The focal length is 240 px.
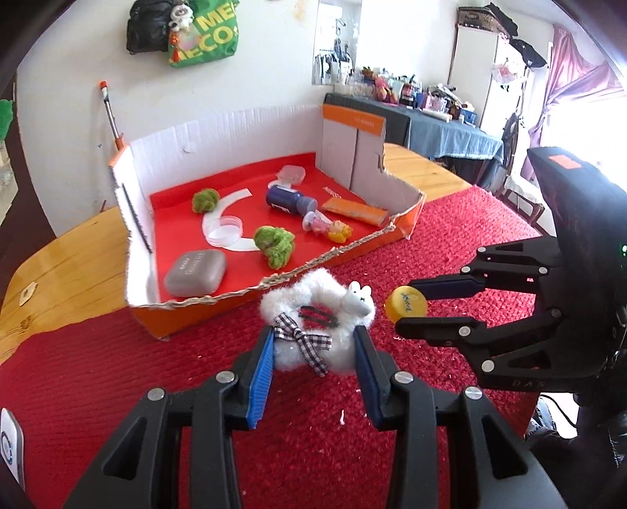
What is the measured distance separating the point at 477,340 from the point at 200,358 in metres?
0.177

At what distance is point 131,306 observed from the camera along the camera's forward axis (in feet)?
0.404

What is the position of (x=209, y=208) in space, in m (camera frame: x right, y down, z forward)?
(-0.126, -0.079, 0.264)

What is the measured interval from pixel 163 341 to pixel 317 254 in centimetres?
15.8

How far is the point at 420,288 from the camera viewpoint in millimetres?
167

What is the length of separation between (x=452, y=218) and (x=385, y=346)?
0.241m

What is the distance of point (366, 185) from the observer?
0.296m

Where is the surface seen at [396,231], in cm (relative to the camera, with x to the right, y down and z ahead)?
(8.5, -4.4, 23.7)

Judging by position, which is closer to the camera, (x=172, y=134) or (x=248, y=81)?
(x=172, y=134)

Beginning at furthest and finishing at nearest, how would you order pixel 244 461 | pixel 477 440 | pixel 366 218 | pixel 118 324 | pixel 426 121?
pixel 426 121
pixel 366 218
pixel 118 324
pixel 244 461
pixel 477 440

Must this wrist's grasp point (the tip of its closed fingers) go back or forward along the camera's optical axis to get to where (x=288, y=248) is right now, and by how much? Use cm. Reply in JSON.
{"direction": "forward", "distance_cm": 7.8}

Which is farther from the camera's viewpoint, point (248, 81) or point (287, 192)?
point (248, 81)

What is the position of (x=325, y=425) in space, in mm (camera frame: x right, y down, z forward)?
(7, 97, 132)

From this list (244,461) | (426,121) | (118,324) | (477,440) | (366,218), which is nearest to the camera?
(477,440)

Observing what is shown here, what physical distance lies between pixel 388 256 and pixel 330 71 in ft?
4.511

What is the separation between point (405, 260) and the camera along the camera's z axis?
0.770ft

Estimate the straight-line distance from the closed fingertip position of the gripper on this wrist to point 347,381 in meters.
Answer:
0.052

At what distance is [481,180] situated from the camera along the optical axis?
56.19 inches

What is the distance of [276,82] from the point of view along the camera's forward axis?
961mm

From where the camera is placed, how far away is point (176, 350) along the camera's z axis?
0.509 ft

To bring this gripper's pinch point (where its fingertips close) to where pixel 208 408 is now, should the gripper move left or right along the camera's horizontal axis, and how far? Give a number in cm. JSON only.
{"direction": "left", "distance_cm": 3.2}

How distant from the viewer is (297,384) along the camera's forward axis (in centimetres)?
15.1

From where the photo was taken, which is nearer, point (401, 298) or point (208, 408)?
point (208, 408)

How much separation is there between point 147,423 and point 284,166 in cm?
33.8

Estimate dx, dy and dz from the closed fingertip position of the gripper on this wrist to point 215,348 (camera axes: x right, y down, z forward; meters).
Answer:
(-0.072, 0.020, 0.030)

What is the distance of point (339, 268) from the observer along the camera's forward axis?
0.725ft

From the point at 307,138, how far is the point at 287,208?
13.0cm
